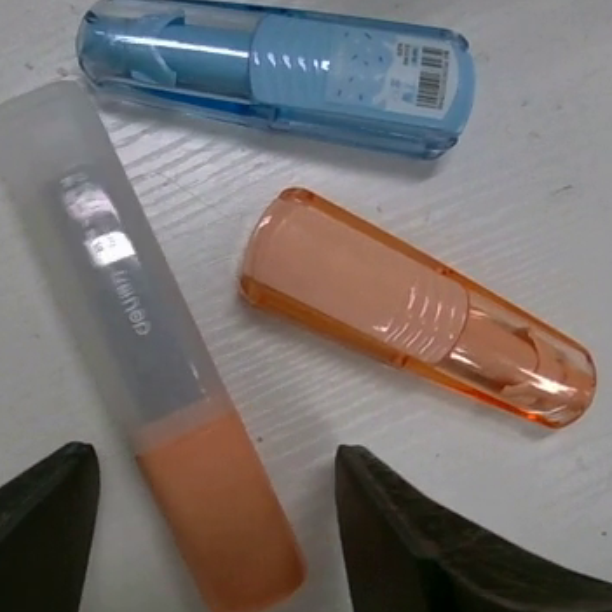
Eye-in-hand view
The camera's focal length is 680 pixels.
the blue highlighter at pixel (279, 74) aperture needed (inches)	1.0
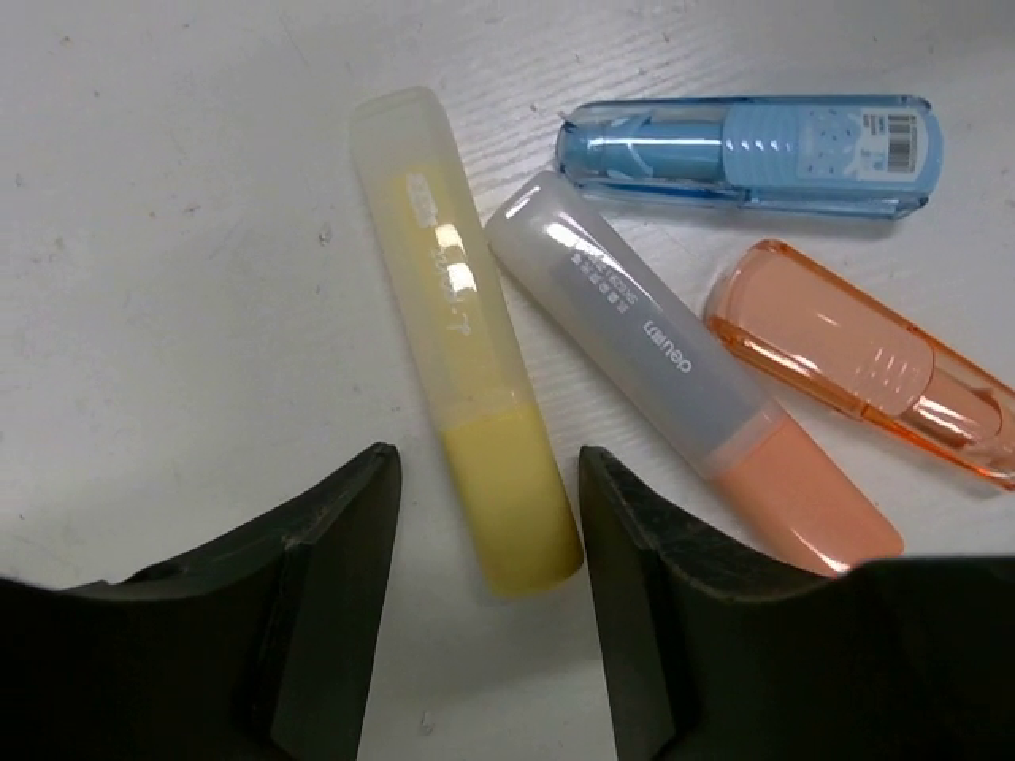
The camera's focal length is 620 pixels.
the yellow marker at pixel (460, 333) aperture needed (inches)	1.0
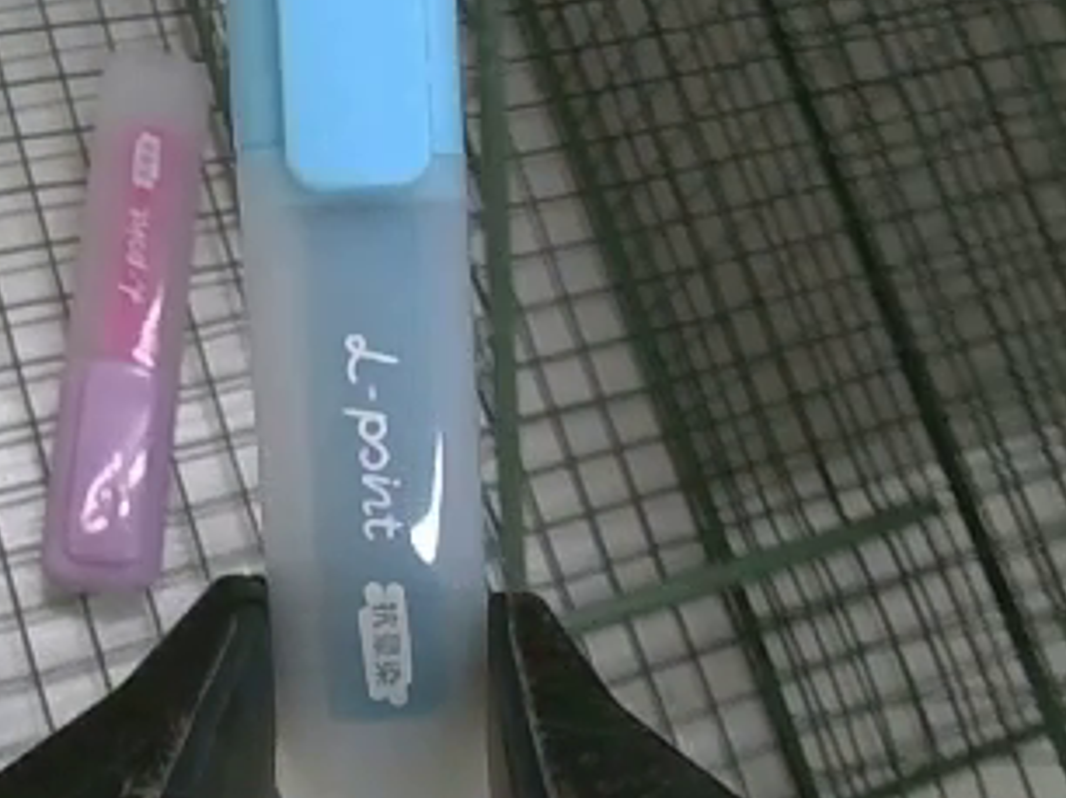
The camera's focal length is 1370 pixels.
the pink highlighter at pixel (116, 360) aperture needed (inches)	0.9
